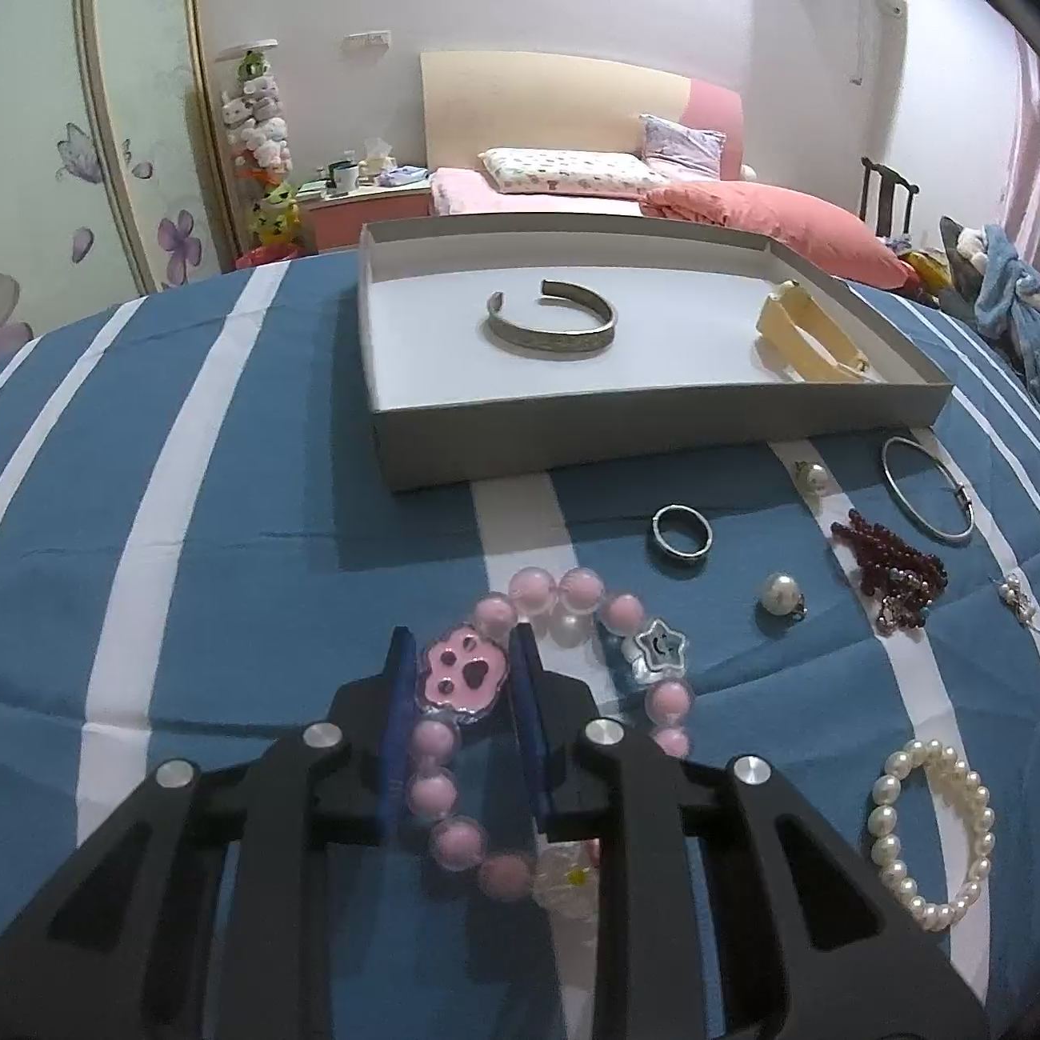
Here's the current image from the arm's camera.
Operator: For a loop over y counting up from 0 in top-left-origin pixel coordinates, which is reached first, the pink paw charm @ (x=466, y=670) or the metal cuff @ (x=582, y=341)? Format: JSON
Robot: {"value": "the metal cuff"}
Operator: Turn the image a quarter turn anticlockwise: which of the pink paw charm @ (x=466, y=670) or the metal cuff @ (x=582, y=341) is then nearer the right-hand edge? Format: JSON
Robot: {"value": "the pink paw charm"}
